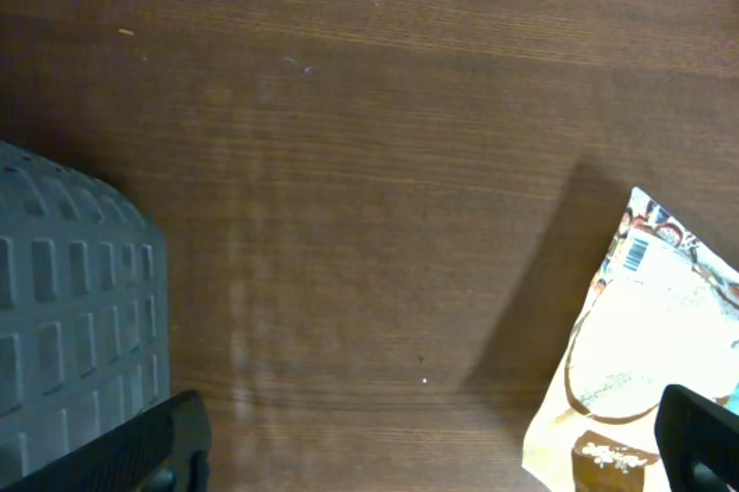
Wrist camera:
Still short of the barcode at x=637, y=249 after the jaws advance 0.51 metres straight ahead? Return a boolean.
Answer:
False
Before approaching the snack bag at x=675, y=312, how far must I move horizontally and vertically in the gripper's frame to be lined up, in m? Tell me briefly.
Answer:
It's 0.169 metres to the right and 0.106 metres down.
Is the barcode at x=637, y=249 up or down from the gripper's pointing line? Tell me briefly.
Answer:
You'd move down.
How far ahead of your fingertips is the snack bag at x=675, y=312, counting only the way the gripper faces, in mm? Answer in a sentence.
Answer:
The forward offset of the snack bag at x=675, y=312 from the gripper's fingertips along the gripper's axis is 197 millimetres.
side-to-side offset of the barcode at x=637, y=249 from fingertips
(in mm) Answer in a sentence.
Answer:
For the fingers to line up with the barcode at x=637, y=249, the hand should shift 143 millimetres to the right.
